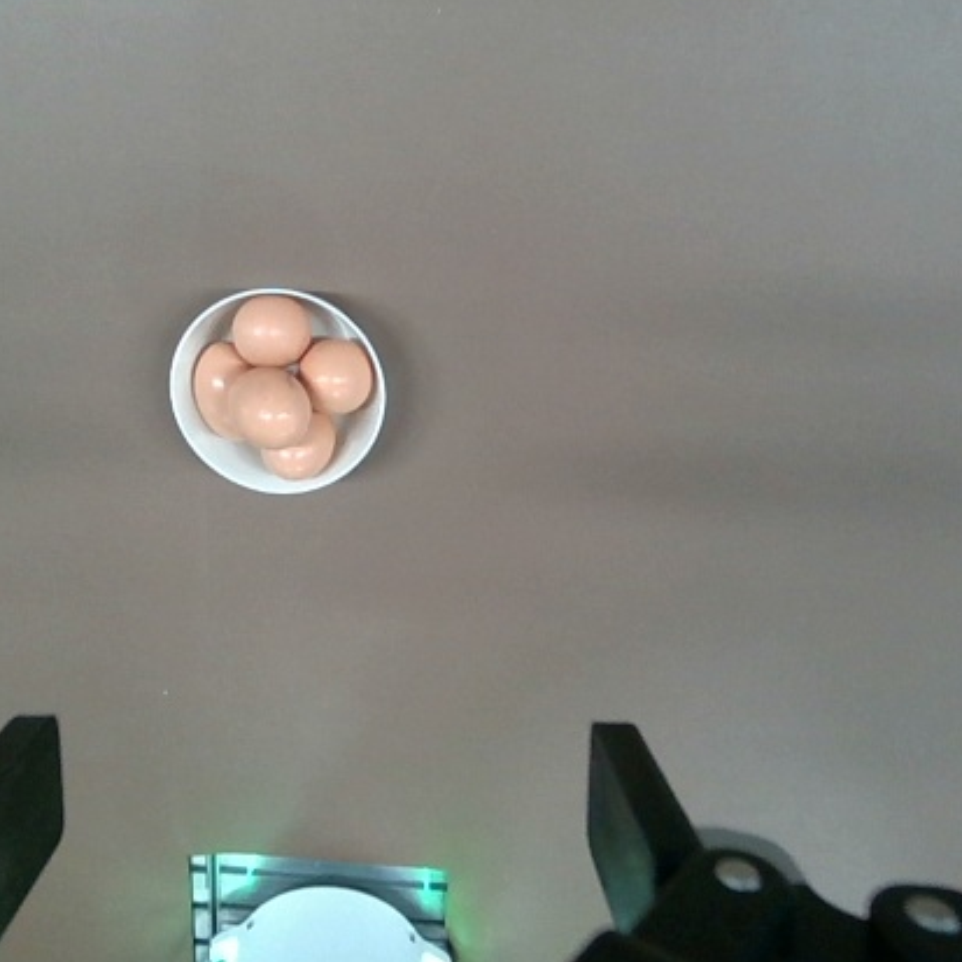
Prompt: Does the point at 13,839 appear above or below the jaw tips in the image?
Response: The point at 13,839 appears below the jaw tips in the image.

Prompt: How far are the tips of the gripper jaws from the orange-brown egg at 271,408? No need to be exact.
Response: The distance from the fingertips to the orange-brown egg at 271,408 is 32 cm.

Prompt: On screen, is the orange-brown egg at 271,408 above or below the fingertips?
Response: The orange-brown egg at 271,408 appears above the fingertips in the image.

